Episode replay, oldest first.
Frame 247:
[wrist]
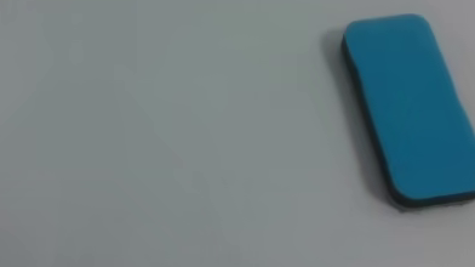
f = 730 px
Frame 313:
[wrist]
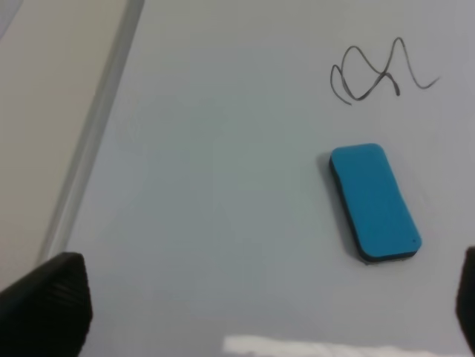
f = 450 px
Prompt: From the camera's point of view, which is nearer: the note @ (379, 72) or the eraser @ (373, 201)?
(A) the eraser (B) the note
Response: A

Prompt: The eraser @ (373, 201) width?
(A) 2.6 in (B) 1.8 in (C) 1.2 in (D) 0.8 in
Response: B

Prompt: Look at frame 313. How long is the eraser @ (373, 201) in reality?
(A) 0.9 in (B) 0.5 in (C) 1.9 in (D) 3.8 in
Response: D

